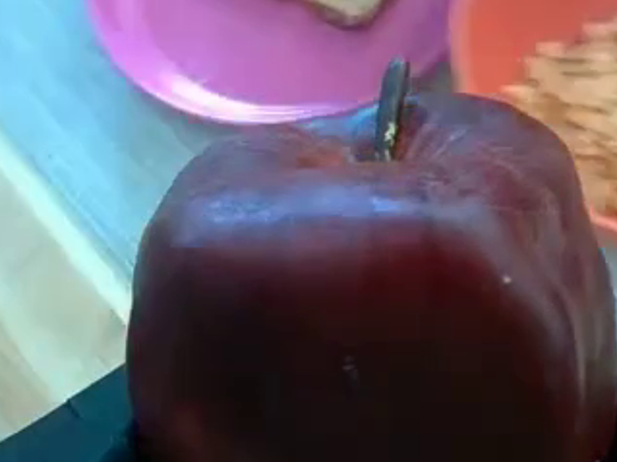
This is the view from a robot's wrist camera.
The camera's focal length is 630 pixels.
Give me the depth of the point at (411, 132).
~8.4 centimetres.
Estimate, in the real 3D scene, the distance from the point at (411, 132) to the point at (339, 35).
~22.4 centimetres.
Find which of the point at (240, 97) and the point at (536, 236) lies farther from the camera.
The point at (240, 97).
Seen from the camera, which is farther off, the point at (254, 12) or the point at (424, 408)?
The point at (254, 12).
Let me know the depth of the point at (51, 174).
~30.7 centimetres.
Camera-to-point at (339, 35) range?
~29.4 centimetres.
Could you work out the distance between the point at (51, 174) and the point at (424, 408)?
~28.3 centimetres.
